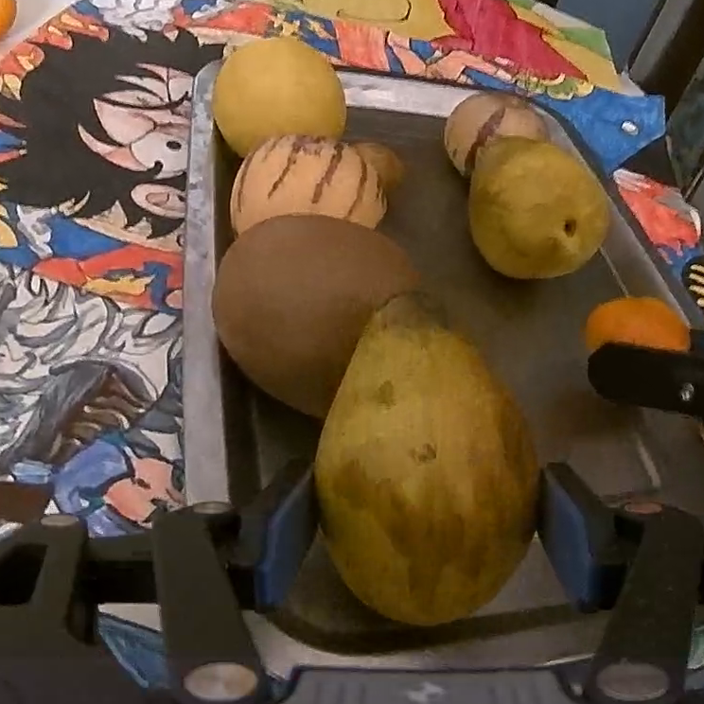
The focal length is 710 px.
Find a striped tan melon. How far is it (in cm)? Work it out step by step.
Location: (291, 173)
Edge pixels: (232, 186), (381, 179)
Size in pixels = sqrt((381 - 232)^2 + (186 - 179)^2) = 149 px
Actual size: about 5.0 cm
Depth = focal length * actual size / size in pixels = 710 * 5.0 / 149 = 23.8 cm
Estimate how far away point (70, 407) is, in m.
0.175
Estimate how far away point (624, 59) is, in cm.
192.6
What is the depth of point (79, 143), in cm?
26.5
